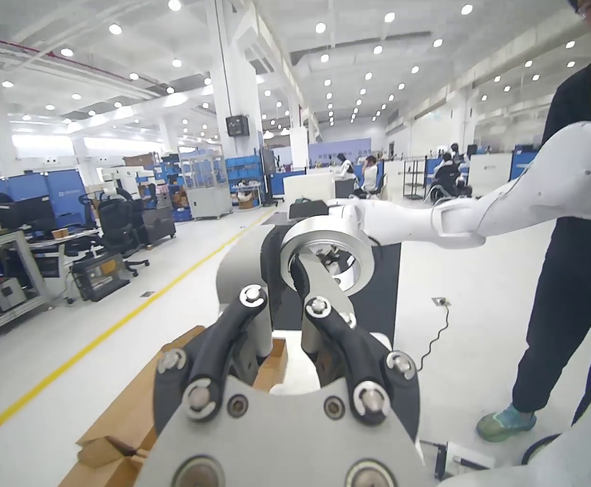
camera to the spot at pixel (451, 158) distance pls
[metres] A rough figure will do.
about 5.2 meters
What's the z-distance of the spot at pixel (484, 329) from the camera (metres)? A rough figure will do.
about 1.6 meters
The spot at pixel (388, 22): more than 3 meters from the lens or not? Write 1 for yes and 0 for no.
1
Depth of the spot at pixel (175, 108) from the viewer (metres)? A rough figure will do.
about 7.0 meters
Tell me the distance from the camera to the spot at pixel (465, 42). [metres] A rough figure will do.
about 5.6 meters
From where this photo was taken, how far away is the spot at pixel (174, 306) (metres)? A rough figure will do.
about 2.2 meters
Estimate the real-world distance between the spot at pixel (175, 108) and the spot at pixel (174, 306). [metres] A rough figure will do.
about 7.4 meters
